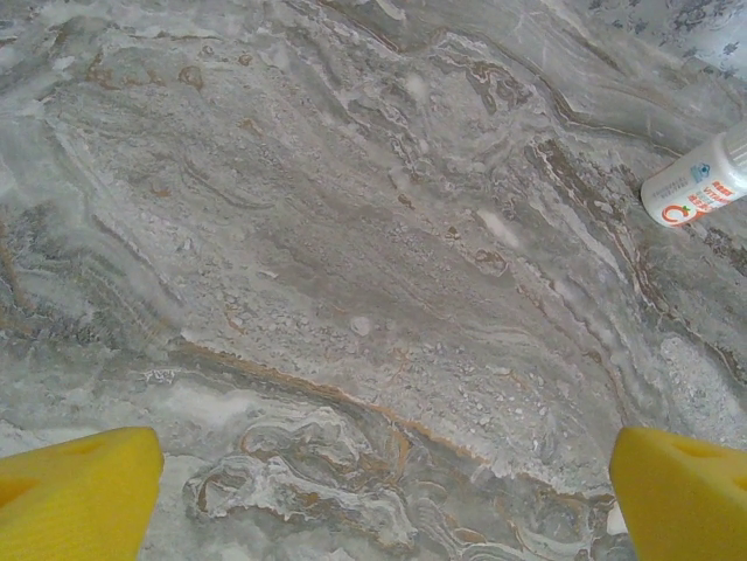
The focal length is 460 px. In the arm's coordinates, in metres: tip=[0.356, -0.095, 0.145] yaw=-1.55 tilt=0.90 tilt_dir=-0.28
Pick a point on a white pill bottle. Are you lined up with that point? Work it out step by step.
White pill bottle: pixel (706, 180)
Where the gripper would land if it went straight down: (287, 466)
Offset right in the picture ≈ 0.251 m
Offset up in the picture ≈ 0.174 m
Picture right, in the arm's axes = (cos(yaw), sin(yaw)) = (cos(-1.55), sin(-1.55)) = (0.021, -1.000)
Picture up, in the arm's axes = (-sin(yaw), cos(yaw)) = (1.000, 0.021)
Move = offset right · picture right + offset up · picture up = 0.251 · (0.021, -1.000) + 0.174 · (1.000, 0.021) = (0.179, -0.247) m
Goal = tip + move = (0.356, -0.095) + (0.179, -0.247) = (0.535, -0.342) m
Distance to move = √(0.179² + (-0.247)²) = 0.305 m
Lined up (within 0.02 m)? 0.305 ≥ 0.02, so no
